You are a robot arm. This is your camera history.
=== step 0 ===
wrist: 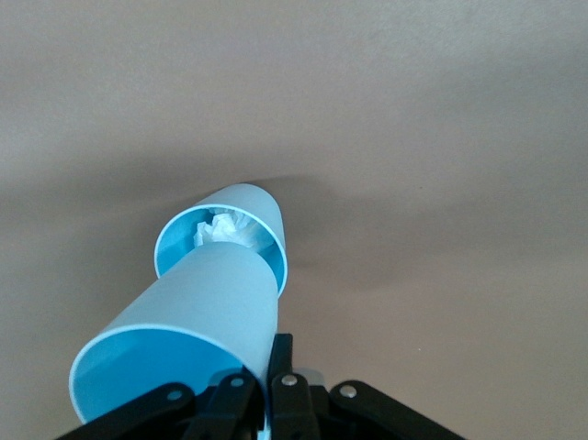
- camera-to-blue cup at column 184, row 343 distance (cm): 18.5
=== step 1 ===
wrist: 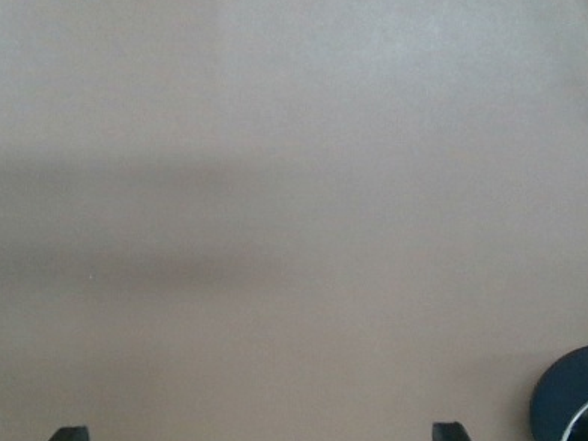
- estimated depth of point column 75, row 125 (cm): 56.9
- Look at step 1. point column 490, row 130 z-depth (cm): 56.6
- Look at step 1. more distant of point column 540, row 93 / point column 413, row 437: point column 413, row 437
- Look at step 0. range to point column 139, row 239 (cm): 28.3
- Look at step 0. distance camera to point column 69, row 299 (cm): 30.8
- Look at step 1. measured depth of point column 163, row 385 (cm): 63.0
